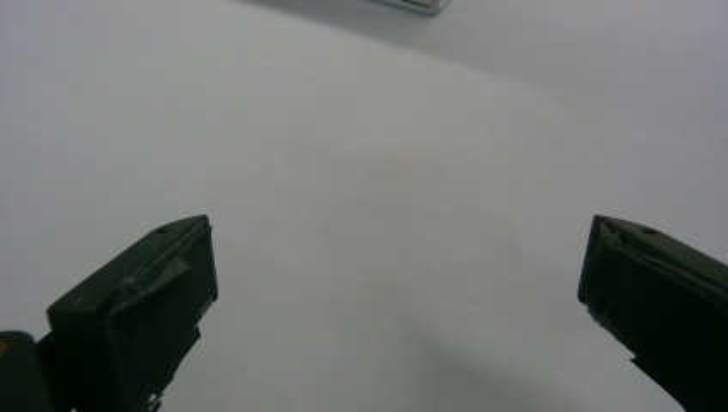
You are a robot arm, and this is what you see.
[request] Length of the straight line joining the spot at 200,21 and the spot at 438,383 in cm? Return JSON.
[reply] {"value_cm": 27.1}
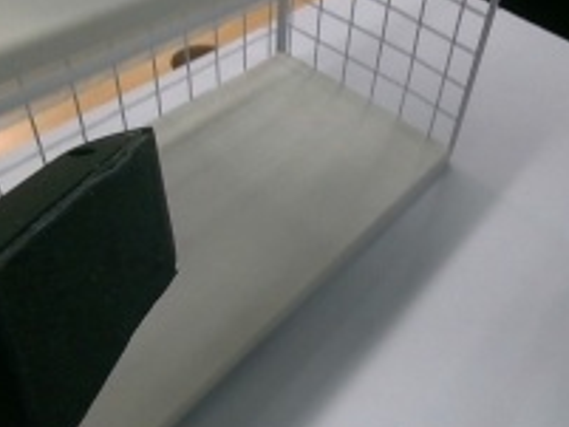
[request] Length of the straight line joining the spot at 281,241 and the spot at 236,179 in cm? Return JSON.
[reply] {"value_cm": 5.4}
